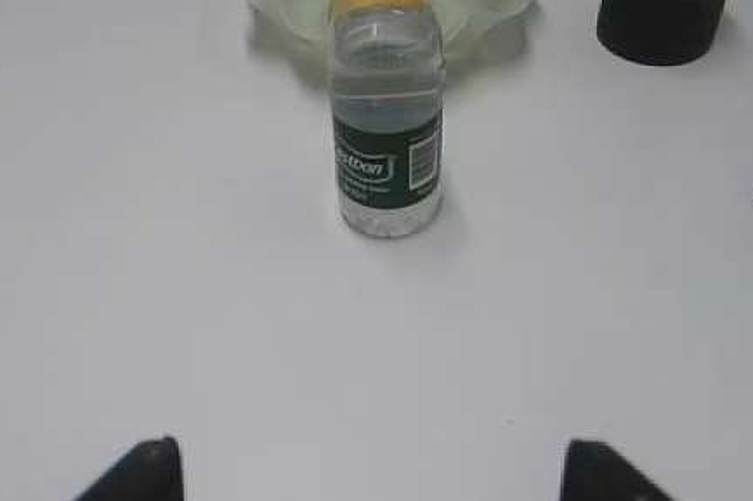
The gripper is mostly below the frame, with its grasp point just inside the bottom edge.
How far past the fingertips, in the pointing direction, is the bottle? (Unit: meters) 0.305 m
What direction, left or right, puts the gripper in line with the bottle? Right
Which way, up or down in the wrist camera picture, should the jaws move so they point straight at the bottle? Up
